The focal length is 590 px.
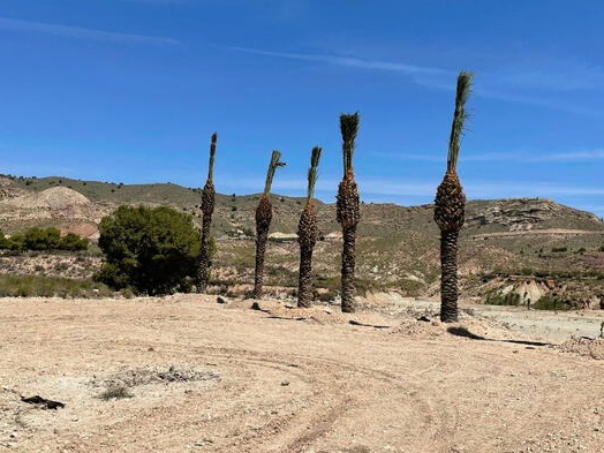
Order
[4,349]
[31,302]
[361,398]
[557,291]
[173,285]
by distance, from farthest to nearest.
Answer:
[557,291]
[173,285]
[31,302]
[4,349]
[361,398]

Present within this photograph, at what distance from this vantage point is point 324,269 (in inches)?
2976

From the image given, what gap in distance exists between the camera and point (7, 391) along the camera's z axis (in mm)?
10099

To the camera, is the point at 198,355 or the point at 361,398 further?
the point at 198,355

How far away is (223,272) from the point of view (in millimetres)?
55351

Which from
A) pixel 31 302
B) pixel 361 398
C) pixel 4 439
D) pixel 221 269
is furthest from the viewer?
pixel 221 269

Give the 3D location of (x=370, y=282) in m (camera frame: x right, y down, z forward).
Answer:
(6.62, 5.48, 57.55)

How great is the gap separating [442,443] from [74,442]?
4.79m

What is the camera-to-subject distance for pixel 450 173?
22777mm

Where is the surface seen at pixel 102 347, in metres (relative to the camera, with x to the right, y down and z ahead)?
(-5.20, 3.15, 15.48)

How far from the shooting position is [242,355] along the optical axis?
15105 mm

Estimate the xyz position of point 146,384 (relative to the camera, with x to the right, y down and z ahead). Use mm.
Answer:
(-2891, 2947, 11110)

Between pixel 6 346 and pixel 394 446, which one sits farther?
pixel 6 346

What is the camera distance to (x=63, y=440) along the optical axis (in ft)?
24.9

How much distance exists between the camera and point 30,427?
815 cm

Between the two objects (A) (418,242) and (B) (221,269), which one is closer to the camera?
(B) (221,269)

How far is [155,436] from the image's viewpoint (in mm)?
7900

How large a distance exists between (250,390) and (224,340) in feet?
22.4

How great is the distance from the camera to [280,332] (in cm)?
1997

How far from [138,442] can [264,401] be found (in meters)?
2.79

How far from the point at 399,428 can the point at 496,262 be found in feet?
220

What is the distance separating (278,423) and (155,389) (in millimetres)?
3085

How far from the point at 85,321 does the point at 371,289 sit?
33815 mm
